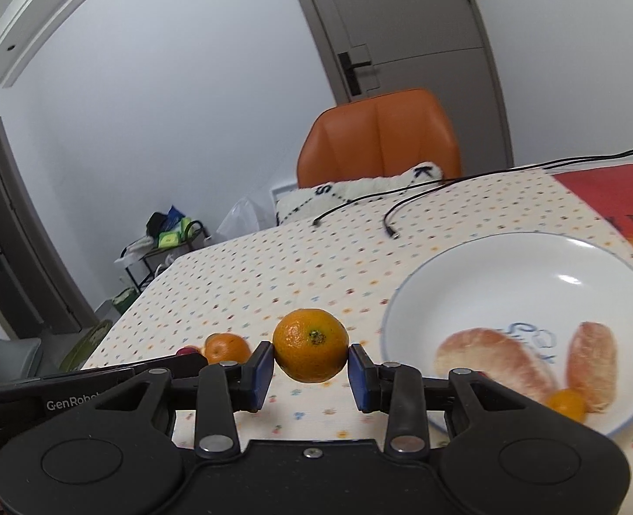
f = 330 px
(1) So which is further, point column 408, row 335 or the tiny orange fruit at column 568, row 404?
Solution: point column 408, row 335
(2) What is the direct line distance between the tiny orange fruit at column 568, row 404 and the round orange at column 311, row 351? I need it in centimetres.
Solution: about 13.7 centimetres
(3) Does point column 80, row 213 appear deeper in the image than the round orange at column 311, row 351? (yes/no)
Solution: yes
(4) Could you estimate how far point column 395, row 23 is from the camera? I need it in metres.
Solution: about 1.277 metres
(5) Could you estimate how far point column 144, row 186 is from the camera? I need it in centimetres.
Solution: about 189.0 centimetres
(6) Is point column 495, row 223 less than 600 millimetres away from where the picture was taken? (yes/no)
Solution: yes
